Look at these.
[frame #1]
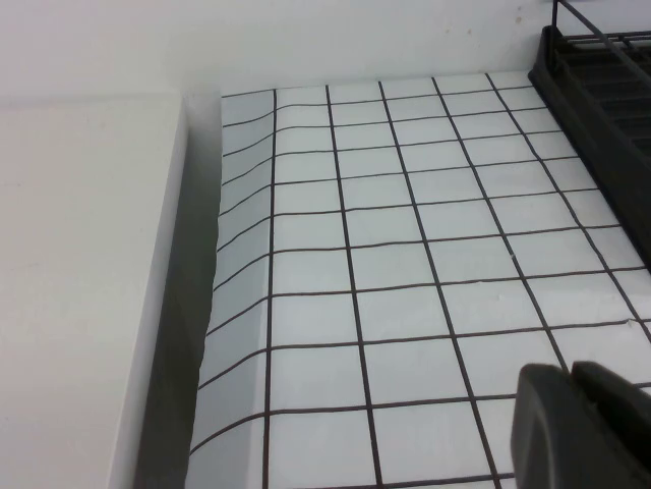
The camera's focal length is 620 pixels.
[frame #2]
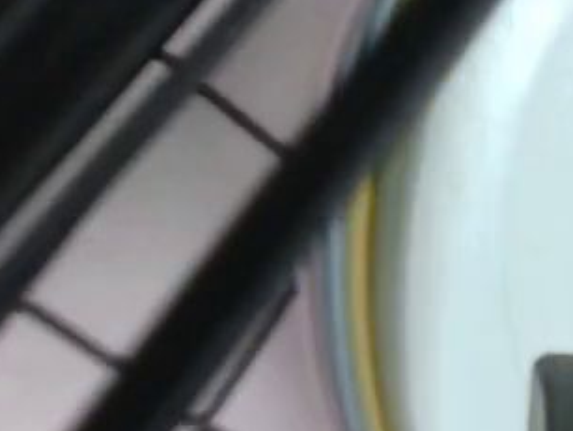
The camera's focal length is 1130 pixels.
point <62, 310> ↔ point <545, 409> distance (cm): 11.7
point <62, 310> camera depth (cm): 20.0
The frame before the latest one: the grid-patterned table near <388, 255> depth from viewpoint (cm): 37.2
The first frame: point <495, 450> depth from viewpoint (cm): 27.5
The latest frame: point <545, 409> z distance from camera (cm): 9.9
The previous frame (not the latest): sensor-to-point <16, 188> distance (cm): 46.5
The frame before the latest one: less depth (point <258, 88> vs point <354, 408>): point <354, 408>
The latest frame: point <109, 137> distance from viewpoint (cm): 20.1
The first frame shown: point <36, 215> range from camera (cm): 43.9
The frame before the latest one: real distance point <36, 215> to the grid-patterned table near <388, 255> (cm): 25.2
